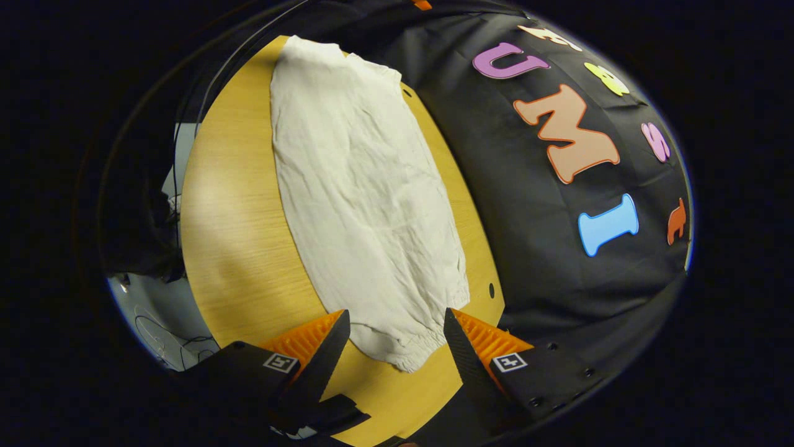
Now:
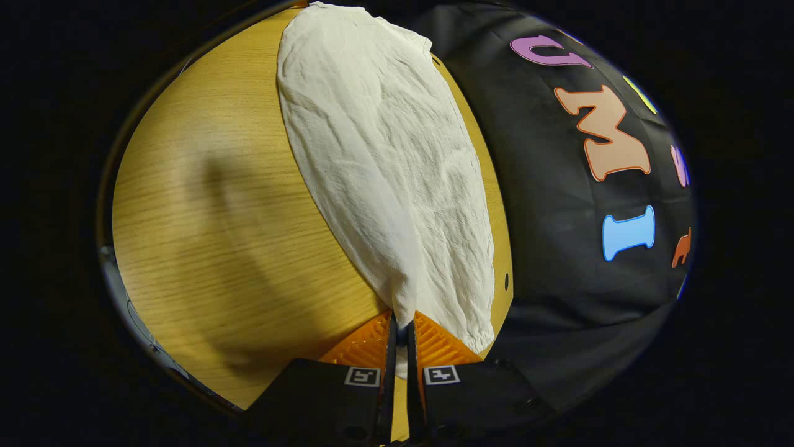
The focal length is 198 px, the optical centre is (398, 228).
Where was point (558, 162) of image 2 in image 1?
[525, 173]
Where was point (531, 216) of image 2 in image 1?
[507, 228]
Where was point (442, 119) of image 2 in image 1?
[391, 162]
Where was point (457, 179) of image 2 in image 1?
[406, 205]
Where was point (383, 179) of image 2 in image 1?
[349, 209]
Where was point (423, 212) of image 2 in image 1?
[383, 231]
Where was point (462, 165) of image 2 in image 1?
[410, 194]
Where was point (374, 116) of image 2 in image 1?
[344, 165]
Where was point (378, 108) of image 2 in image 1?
[347, 158]
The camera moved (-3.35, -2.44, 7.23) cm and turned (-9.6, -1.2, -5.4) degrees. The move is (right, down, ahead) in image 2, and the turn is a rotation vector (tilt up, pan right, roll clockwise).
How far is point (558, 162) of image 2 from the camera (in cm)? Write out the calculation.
Same point in image 1: (525, 173)
Lens distortion: too large to triangulate
Depth ≈ 44.7 cm
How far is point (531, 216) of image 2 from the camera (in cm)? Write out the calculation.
Same point in image 1: (507, 228)
Lens distortion: too large to triangulate
Depth ≈ 56.7 cm
